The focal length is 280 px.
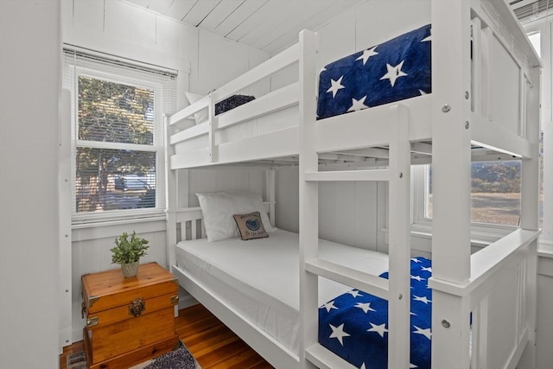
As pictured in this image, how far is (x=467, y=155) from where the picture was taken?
75 centimetres

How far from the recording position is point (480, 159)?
161 centimetres

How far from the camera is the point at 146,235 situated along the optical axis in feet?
7.98

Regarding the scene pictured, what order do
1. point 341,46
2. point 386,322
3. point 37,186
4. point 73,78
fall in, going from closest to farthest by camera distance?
point 37,186
point 386,322
point 73,78
point 341,46

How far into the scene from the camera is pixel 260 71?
4.51 feet

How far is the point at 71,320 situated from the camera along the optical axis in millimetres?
1935

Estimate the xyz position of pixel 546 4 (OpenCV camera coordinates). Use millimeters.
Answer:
(1584, -1054, 1657)

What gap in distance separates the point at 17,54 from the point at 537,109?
205 cm

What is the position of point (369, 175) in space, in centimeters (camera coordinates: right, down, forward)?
(30, -3, 91)

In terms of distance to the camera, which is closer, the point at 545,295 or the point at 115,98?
the point at 545,295

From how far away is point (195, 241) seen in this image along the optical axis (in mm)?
2486

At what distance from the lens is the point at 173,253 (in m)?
2.46

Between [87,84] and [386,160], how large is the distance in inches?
91.1

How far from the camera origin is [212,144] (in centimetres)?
179

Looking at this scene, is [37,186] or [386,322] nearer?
[37,186]

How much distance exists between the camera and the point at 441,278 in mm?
771

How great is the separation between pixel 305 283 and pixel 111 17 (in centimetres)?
248

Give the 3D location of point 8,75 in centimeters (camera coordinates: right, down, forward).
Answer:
(-24, -10, 25)

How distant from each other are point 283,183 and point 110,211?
1.70 metres

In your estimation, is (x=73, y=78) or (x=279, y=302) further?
(x=73, y=78)

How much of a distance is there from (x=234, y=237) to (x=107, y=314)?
112cm

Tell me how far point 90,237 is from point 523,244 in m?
2.65

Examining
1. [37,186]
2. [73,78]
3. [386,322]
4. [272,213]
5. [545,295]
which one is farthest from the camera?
[272,213]
